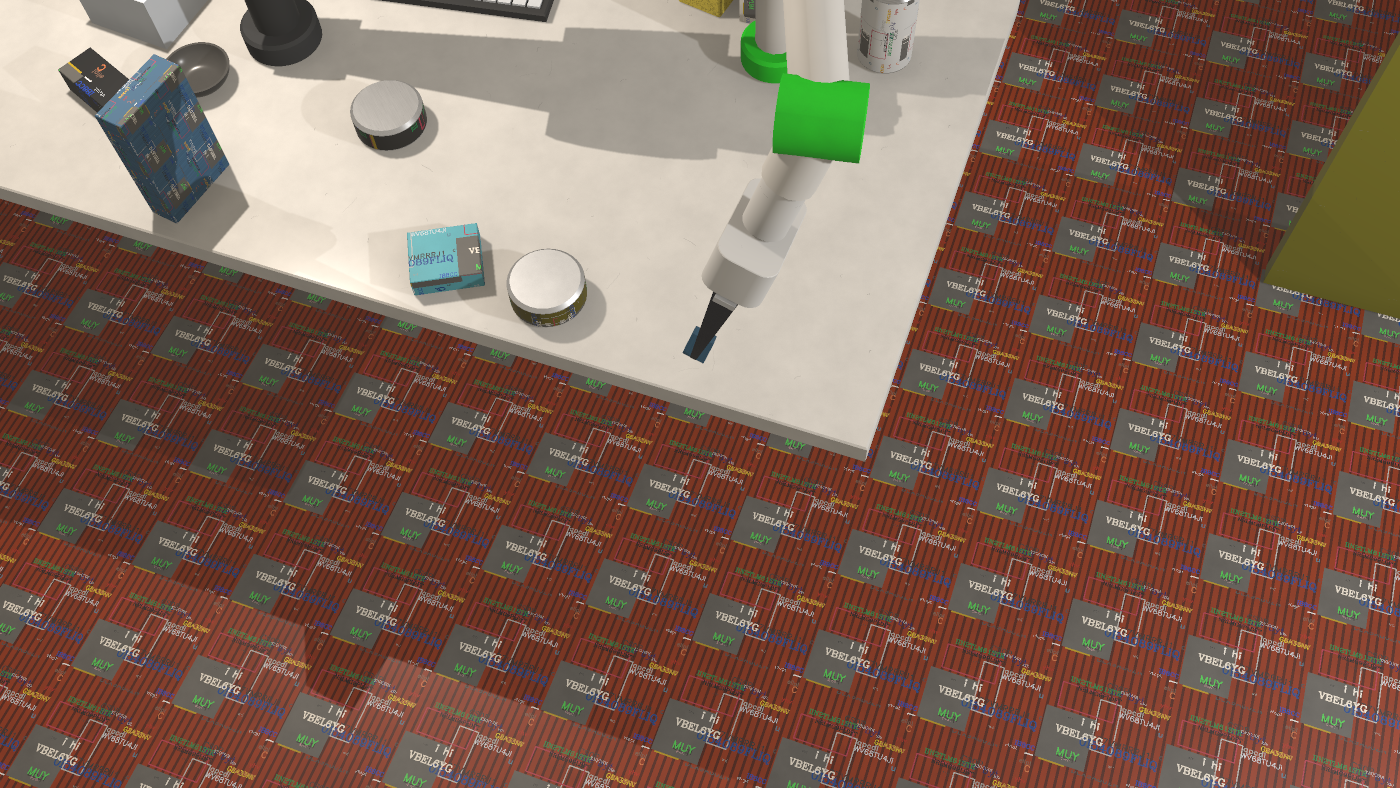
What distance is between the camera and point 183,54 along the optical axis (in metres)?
1.714

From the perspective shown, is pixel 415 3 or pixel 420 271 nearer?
pixel 420 271

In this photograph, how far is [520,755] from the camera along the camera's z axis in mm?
1915

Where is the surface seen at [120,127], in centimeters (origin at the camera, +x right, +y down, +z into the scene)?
(-60.4, -27.8, 146.5)

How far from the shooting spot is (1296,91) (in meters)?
2.451

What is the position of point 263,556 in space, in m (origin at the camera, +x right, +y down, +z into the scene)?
(-0.642, 0.239, 2.070)

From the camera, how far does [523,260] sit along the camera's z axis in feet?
5.024

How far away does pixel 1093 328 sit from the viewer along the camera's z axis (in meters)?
2.225

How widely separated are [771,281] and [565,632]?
0.950 metres

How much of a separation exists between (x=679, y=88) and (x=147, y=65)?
597 mm

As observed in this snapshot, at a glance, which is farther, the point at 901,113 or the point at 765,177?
the point at 901,113

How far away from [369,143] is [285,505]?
0.694m

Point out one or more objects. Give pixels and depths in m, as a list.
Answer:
- bowl [202,66]: 1.723 m
- can [388,115]: 1.637 m

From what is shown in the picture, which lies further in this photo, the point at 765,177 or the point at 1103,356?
the point at 1103,356

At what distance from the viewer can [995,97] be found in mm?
2463

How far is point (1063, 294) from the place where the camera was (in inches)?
88.88

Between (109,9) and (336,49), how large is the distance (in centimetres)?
27.8

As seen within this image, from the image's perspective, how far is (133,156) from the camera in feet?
4.958
